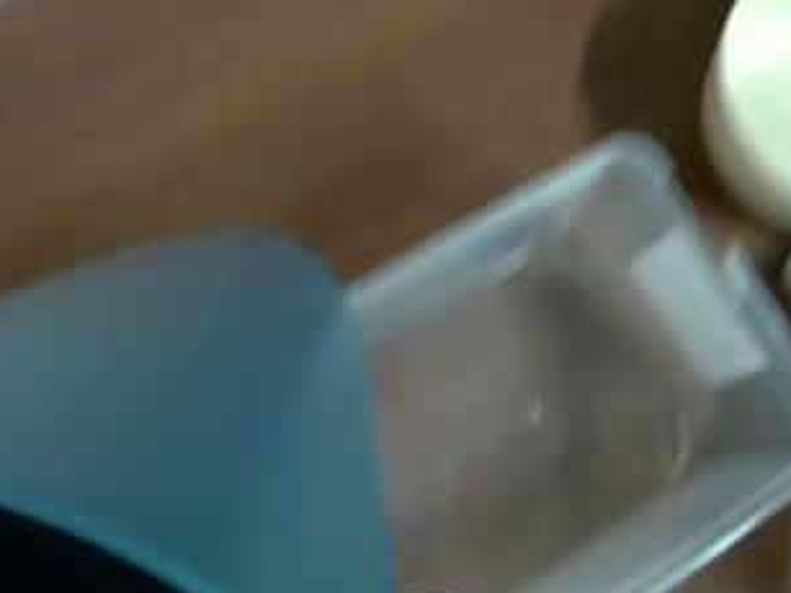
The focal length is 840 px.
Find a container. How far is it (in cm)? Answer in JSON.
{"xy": [606, 408], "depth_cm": 48.3}
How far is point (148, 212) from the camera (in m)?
0.485
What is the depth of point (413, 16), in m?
0.521
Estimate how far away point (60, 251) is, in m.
0.476
